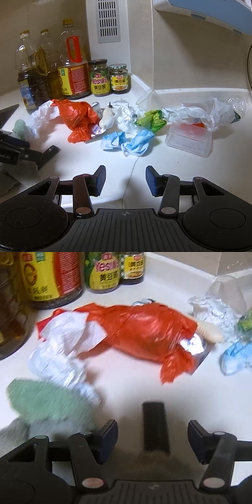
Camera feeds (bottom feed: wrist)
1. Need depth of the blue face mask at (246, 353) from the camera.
8.7 inches
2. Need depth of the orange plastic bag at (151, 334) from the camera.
8.3 inches
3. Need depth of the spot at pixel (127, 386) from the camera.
9.1 inches
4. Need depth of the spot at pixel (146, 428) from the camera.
7.6 inches
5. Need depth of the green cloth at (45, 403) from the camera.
5.8 inches
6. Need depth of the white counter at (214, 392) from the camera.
8.6 inches
